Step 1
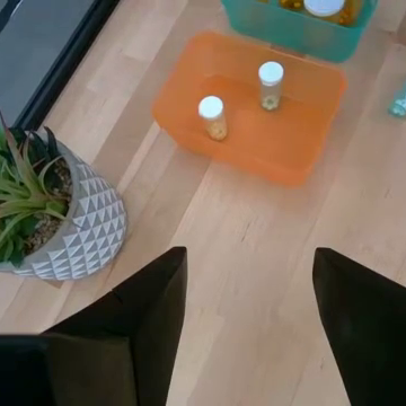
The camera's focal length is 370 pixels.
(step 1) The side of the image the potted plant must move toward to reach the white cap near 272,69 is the right.
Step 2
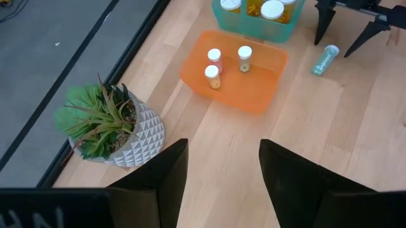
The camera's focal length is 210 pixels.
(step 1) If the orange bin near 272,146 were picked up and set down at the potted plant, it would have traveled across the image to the left.
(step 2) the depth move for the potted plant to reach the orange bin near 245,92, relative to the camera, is farther
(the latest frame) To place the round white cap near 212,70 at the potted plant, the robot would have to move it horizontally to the left in the image.
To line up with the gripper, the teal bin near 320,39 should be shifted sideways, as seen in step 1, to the left.
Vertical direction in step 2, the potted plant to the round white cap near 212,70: up.
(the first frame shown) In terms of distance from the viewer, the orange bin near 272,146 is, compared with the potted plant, farther.
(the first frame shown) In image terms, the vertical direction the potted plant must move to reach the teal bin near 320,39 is up.
